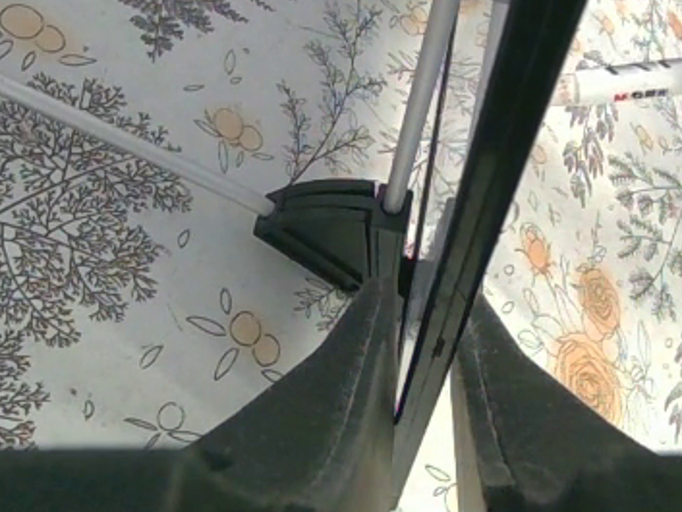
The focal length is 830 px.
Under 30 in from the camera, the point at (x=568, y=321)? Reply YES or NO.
YES
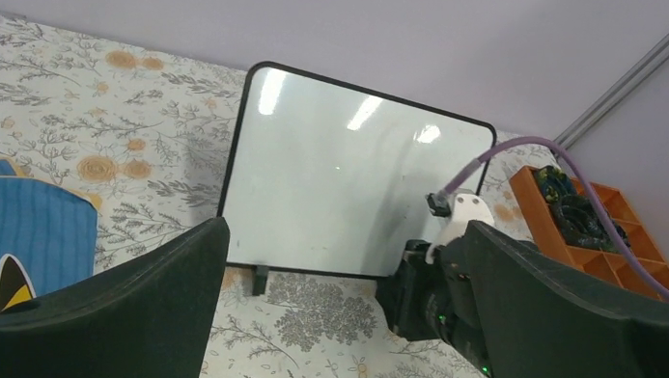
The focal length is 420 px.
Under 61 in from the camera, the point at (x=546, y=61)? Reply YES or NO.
YES
